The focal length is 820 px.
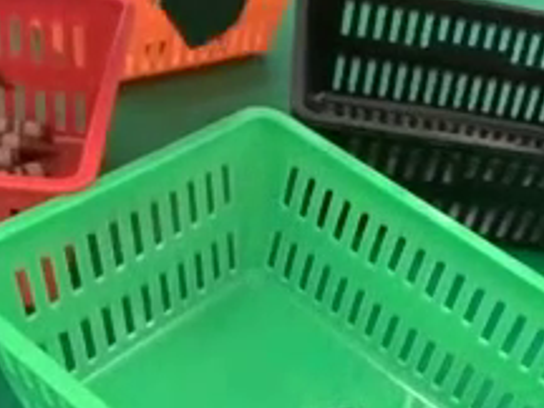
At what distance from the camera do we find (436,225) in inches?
9.13

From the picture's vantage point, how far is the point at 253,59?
0.395 meters

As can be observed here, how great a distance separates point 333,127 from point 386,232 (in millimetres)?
43

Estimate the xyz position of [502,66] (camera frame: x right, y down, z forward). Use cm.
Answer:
(10.4, -6.1, 36.5)

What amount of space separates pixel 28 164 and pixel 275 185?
0.097 m

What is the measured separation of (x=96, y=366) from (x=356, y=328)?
0.081 metres

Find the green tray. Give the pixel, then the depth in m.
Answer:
(313, 328), 0.267 m

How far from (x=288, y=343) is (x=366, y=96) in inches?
5.95

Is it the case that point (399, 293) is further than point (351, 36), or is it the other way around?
point (351, 36)

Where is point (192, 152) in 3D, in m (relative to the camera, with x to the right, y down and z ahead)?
(-0.021, -0.014, 0.241)

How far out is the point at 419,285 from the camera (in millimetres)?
242

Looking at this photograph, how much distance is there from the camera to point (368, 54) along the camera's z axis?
362mm

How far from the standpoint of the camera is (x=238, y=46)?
0.381 metres

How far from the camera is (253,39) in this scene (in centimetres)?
38.2

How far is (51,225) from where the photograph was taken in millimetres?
218

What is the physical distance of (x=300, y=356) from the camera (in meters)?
0.257

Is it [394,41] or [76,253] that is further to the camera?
[394,41]
